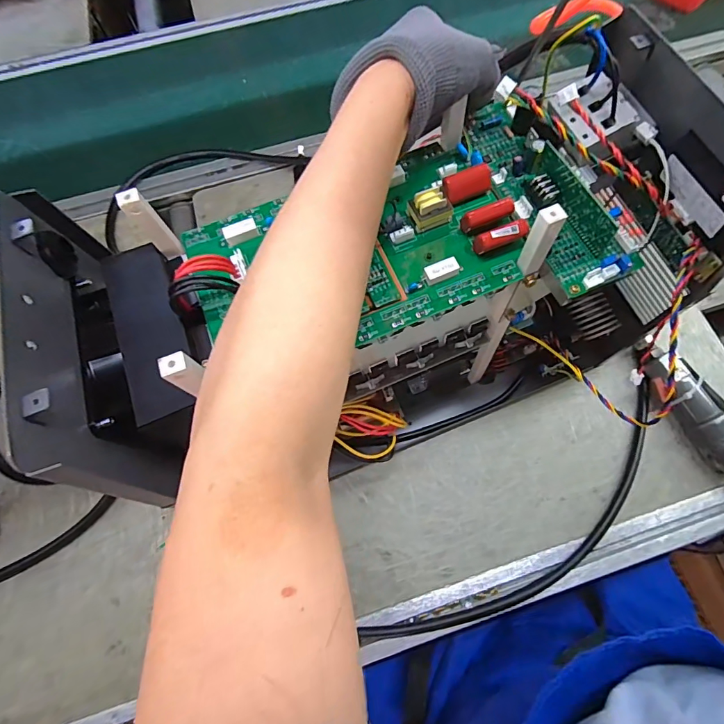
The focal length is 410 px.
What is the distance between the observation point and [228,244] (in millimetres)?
293

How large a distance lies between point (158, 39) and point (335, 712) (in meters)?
0.953

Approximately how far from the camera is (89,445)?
24.9 centimetres

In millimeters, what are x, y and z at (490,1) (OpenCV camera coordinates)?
(230, -639, 697)

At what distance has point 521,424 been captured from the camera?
0.475 metres

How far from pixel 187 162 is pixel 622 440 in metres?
0.714

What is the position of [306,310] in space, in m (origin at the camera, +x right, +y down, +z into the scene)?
(-0.022, -0.022, 0.172)

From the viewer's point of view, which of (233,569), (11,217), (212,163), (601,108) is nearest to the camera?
(233,569)

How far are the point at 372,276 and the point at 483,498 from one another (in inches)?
12.01

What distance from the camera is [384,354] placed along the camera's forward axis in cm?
34.3

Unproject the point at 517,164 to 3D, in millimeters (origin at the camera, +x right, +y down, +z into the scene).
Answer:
(116, -146, 293)

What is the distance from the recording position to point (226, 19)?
0.739 metres

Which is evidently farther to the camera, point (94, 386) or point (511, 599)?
point (511, 599)

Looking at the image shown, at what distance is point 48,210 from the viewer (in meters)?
0.284

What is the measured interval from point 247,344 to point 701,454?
51.4 centimetres

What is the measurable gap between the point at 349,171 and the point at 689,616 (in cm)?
60.6

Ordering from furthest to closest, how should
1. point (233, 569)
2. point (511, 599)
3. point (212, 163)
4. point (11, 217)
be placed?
point (212, 163) > point (511, 599) > point (11, 217) > point (233, 569)

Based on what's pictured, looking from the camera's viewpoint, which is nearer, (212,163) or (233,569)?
(233,569)

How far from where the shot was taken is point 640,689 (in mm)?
225

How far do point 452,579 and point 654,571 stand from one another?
26.9cm

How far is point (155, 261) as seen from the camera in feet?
0.961

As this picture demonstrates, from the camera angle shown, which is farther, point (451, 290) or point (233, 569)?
point (451, 290)

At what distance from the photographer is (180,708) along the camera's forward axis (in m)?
0.128
